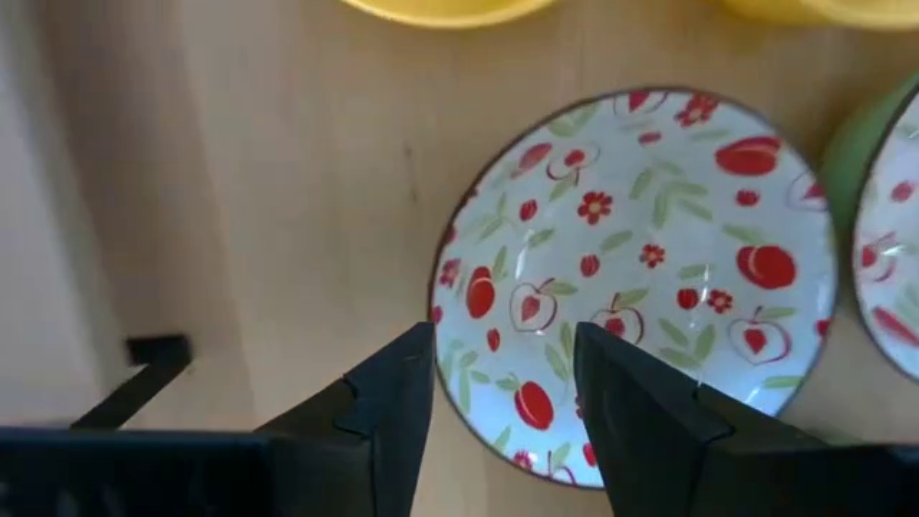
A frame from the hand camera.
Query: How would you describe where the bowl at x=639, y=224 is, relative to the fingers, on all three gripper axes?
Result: right: 54 millimeters, up: 10 millimeters, forward: 69 millimeters
